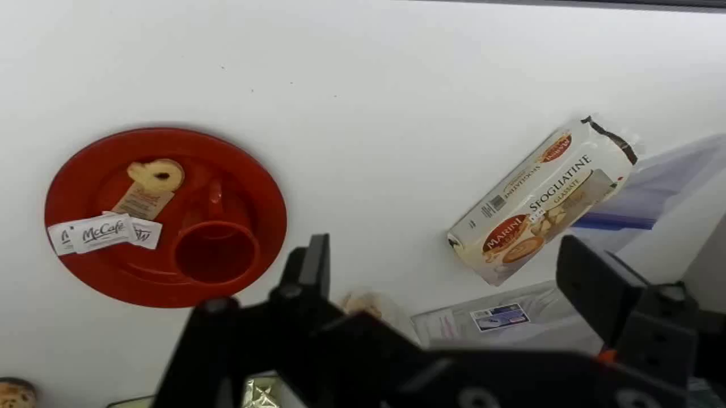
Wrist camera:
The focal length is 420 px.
Order the cup located at (214, 255) and the point at (678, 180) by distance to the camera: which is closest? Answer: cup located at (214, 255)
Can you tell how far the point at (591, 238) is from the camera? (in centimeters) Number only. Answer: 72.1
The point at (253, 188) — depth? (in centimeters) Number only. Answer: 48.4
If I'm looking through this camera, how far away is the point at (381, 200)? (in centimeters) Number only. Answer: 56.1
Looking at this photo, what's the depth of the point at (534, 111)? (in centimeters) Number only. Answer: 54.2
Please tell me the depth of the point at (83, 273) as seen from the camera. (in centimeters) Number only. Answer: 48.9
Can you tell how far the point at (166, 93) is from the camera? (in centimeters) Number only. Answer: 41.8
